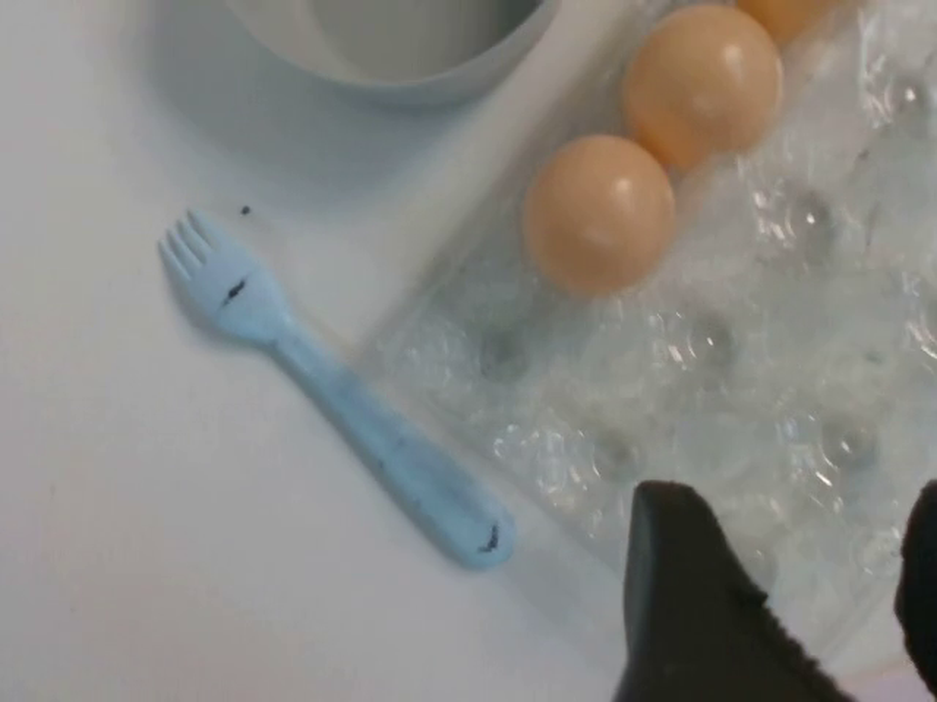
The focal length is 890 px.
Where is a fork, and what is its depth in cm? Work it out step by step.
Pixel: (229, 288)
Edges: (169, 229), (502, 560)
Span in the image = sqrt((502 - 169)^2 + (560 - 229)^2) = 470 px
True span: about 17.7 cm
Depth = focal length * true span / span in the image = 890 * 17.7 / 470 = 33.5 cm
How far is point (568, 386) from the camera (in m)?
0.306
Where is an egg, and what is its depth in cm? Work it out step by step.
Pixel: (600, 208)
Edges: (543, 273), (654, 161)
Span in the image = sqrt((654 - 543)^2 + (273 - 161)^2) = 158 px
True span: about 4.6 cm
Depth = focal length * true span / span in the image = 890 * 4.6 / 158 = 25.9 cm
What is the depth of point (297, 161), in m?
0.336
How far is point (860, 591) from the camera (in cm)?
28.2
